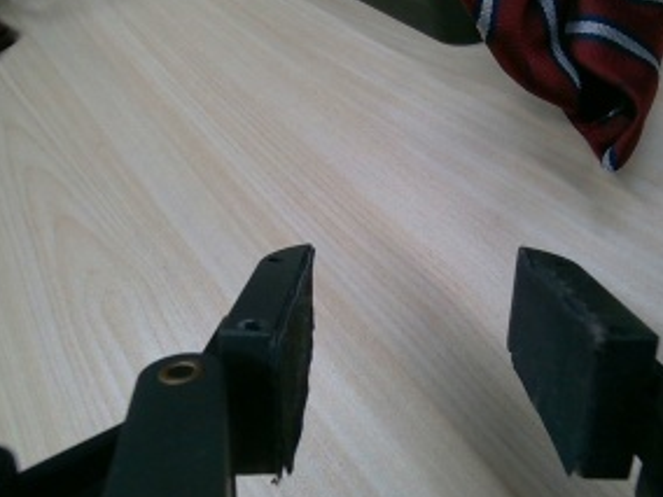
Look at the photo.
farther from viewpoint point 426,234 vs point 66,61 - Point 66,61
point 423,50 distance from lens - 195 millimeters
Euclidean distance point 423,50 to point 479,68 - 25 millimeters
